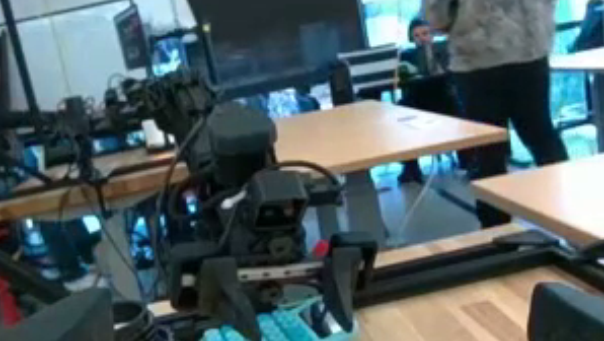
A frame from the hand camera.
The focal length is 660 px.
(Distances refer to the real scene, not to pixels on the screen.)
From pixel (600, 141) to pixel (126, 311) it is 3409 millimetres.
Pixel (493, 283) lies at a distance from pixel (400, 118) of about 1878 millimetres.
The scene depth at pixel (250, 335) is 520 millimetres.
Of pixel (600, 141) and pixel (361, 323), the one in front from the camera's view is pixel (361, 323).
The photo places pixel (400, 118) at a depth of 2628 millimetres.
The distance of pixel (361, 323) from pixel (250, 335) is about 246 millimetres.
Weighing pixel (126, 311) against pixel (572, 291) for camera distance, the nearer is pixel (572, 291).
